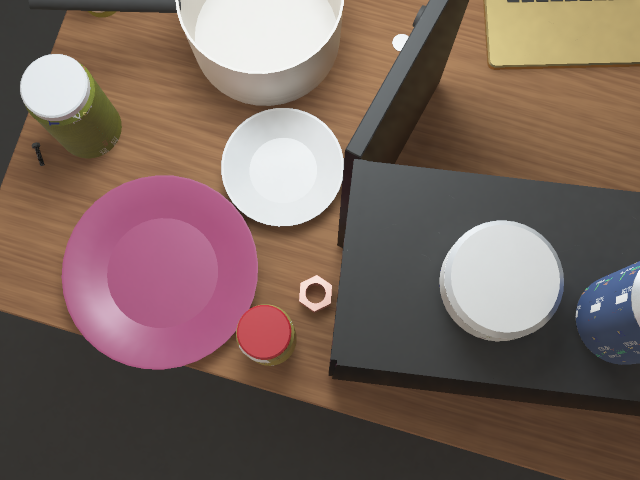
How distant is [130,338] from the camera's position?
3.318ft

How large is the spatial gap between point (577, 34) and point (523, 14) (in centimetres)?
7.4

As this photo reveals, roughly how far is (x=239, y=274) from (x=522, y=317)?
502 millimetres

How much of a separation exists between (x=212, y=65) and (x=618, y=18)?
1.749 ft

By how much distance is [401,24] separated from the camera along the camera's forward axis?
1.099m

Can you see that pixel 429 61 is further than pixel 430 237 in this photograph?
Yes

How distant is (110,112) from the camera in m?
1.011

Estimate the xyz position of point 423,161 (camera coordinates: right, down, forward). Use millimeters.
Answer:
(132, -100, 1063)

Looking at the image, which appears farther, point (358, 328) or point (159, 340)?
point (159, 340)

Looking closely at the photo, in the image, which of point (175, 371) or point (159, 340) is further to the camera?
point (175, 371)

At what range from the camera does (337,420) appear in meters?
1.719

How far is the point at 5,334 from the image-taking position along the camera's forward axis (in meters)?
1.756

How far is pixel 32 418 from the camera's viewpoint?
1.722 metres

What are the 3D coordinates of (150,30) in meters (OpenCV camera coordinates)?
(-0.224, -0.277, 1.099)

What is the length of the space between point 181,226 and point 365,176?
457mm

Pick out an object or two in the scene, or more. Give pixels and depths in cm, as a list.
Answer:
- can (501,281): 58.8 cm

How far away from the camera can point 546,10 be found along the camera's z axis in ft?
3.572

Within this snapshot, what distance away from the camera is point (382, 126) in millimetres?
676
